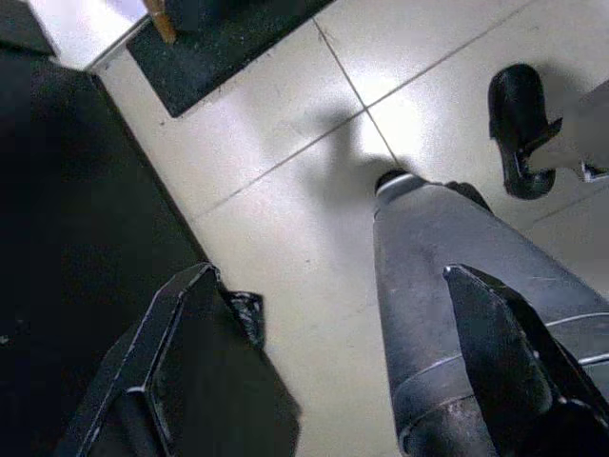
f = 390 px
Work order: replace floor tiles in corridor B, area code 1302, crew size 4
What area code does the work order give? 1302
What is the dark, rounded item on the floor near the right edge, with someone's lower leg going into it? A shoe or sandal
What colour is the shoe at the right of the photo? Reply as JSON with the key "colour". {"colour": "black"}
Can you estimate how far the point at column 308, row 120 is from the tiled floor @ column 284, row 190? 11.7 cm
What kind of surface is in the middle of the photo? It is a pale, shiny tiled floor with thin dark lines between the tiles.
